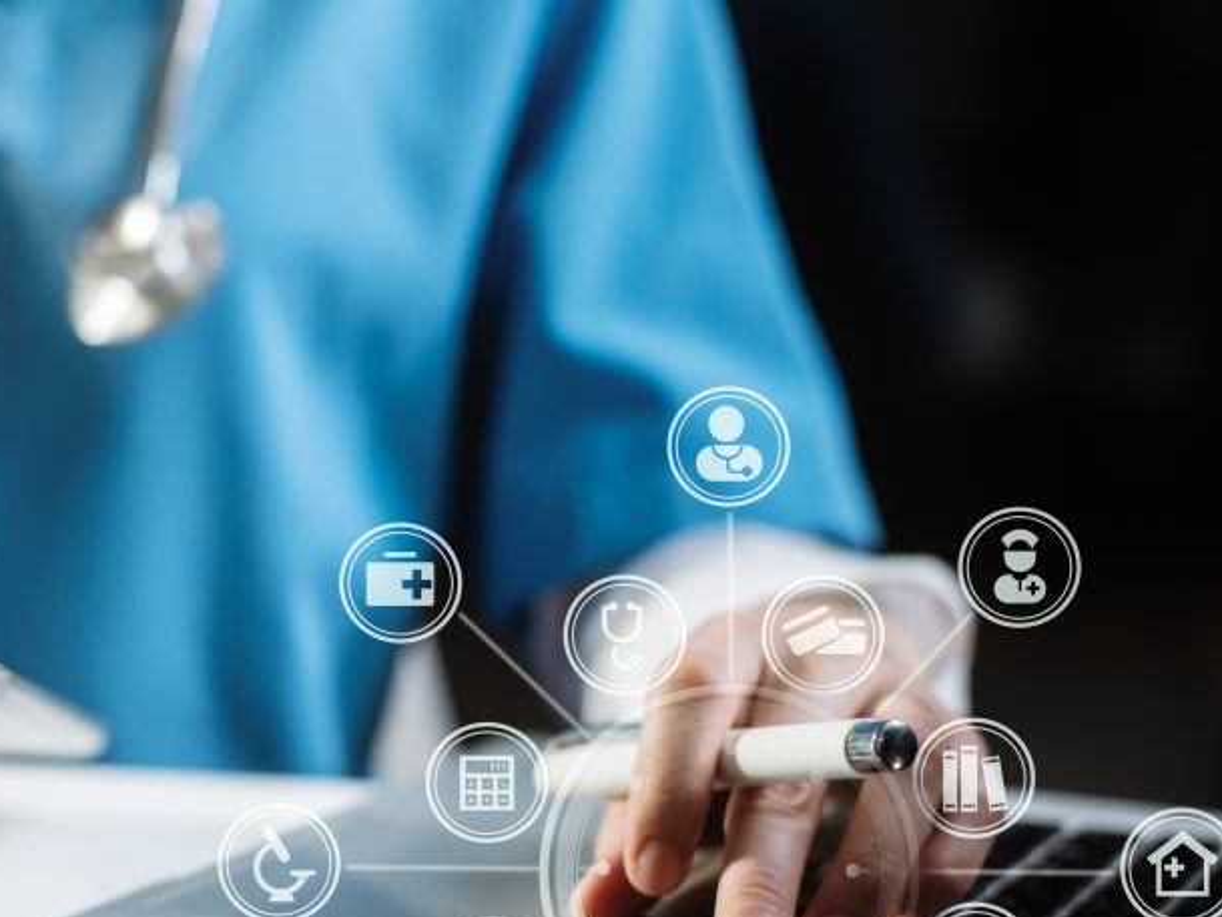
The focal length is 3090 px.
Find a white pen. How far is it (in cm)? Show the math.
Pixel: (745, 755)
Opposite edges: (550, 767), (913, 741)
Size in pixels = √((913 - 550)² + (767 - 741)²) = 364 px
Actual size ≈ 9.3 cm
Distance = focal length × actual size / size in pixels = 3090 × 9.3 / 364 = 78.9 cm
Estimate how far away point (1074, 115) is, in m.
0.90
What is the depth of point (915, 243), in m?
0.93
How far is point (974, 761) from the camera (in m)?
0.84
